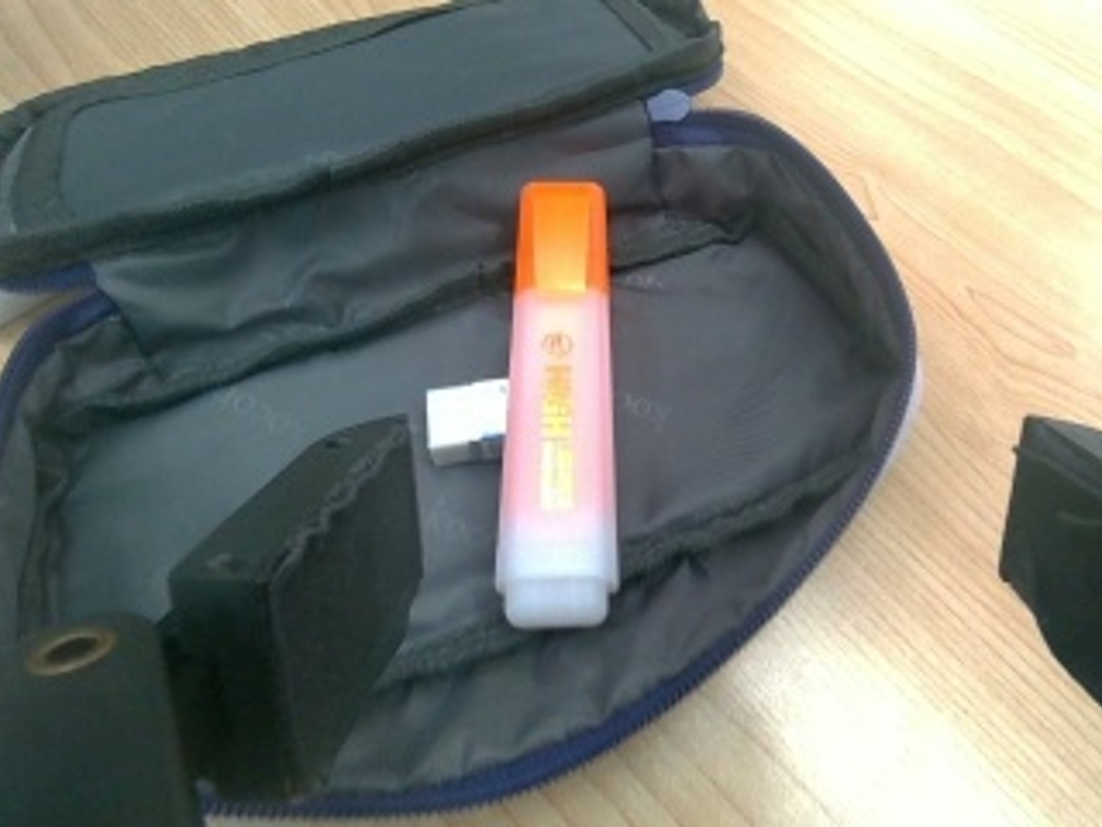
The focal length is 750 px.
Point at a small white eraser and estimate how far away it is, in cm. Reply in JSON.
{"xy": [466, 404], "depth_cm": 18.5}
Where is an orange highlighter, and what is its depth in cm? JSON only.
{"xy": [559, 473], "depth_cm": 16.0}
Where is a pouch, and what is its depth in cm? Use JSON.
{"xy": [263, 191], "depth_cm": 19.1}
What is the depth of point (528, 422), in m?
0.169
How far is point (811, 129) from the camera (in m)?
0.266
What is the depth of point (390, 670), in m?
0.158
